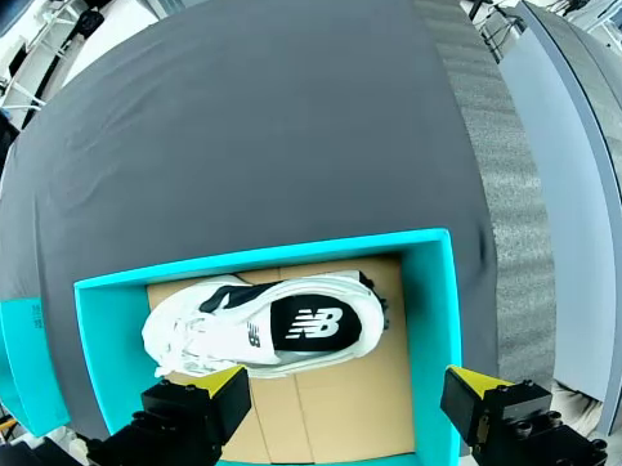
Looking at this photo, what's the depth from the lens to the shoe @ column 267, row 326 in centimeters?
The shoe @ column 267, row 326 sits 21.9 cm from the camera.
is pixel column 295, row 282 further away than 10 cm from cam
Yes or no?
Yes.
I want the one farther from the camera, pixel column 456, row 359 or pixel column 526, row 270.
From the camera's viewpoint, the farther of pixel column 456, row 359 and pixel column 526, row 270 is pixel column 526, row 270.
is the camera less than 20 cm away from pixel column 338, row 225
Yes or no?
No.
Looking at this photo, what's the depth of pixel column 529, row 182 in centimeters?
From where the picture was taken, pixel column 529, row 182 is about 31.5 cm away.
